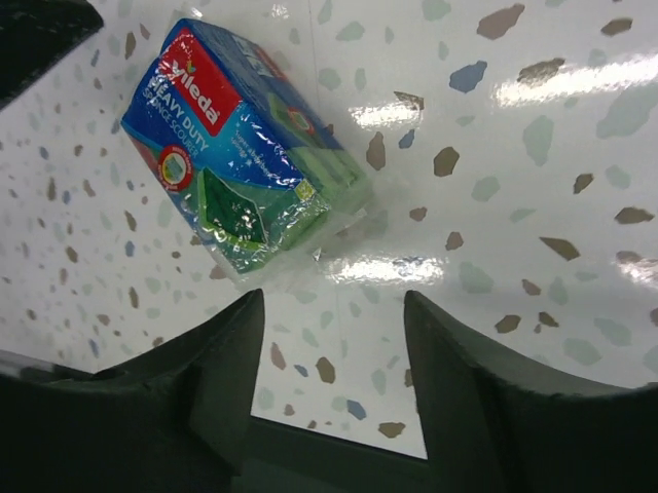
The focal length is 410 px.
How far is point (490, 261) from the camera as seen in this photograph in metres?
0.209

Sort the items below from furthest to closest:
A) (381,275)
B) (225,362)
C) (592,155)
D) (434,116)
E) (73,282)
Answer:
(73,282) → (381,275) → (434,116) → (592,155) → (225,362)

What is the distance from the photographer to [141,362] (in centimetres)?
8.3

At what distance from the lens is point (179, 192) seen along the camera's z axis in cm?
22.0

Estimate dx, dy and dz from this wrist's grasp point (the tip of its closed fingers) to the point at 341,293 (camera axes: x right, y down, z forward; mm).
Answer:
(4, 8, 107)

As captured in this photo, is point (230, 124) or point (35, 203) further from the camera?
point (35, 203)

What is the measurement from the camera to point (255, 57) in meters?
0.227

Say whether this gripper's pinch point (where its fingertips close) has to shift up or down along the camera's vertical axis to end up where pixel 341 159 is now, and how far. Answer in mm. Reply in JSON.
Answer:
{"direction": "up", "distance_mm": 68}

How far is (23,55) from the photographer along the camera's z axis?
0.203 meters

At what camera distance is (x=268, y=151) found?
189 millimetres

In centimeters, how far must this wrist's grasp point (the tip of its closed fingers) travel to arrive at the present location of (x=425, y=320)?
4.4

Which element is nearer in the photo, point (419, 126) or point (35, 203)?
point (419, 126)

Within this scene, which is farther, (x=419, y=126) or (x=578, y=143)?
(x=419, y=126)

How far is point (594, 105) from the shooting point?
0.175 meters

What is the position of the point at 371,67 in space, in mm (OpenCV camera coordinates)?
(19, -101, 219)

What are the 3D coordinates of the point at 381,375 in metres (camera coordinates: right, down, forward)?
(0.028, 0.077, 0.254)

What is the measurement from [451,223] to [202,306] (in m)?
0.209

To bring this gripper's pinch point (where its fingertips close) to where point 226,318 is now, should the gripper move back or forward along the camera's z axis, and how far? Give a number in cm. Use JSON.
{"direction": "back", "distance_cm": 3.6}

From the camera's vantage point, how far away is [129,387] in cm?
6.1

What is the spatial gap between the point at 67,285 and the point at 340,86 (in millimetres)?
363

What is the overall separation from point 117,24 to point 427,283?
0.304 metres

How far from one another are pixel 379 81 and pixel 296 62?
0.185 feet

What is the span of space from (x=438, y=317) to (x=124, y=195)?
31.9 cm

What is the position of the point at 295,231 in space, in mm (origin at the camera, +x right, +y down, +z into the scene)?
(-20, -10, 194)

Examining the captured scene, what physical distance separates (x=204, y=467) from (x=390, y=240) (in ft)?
0.556

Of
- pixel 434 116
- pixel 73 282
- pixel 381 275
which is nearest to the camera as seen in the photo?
pixel 434 116

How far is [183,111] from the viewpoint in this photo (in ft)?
0.683
